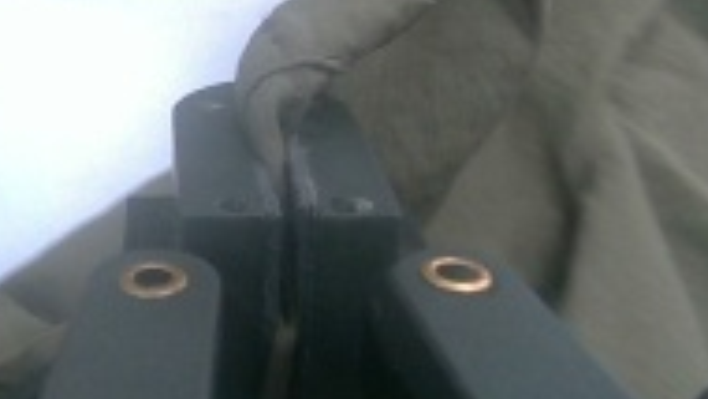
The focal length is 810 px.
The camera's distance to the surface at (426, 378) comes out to 7 centimetres.
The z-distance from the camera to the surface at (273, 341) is 9 centimetres.
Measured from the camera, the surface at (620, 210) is 27 centimetres away.
